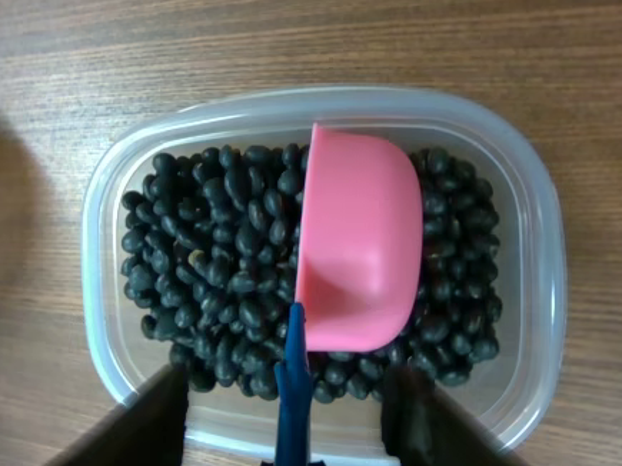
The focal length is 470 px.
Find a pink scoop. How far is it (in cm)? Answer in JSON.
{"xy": [359, 262], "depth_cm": 12.4}
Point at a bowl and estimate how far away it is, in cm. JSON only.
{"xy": [419, 117], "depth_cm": 13.6}
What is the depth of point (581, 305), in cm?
18.8
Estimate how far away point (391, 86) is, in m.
0.21
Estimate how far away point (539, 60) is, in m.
0.19
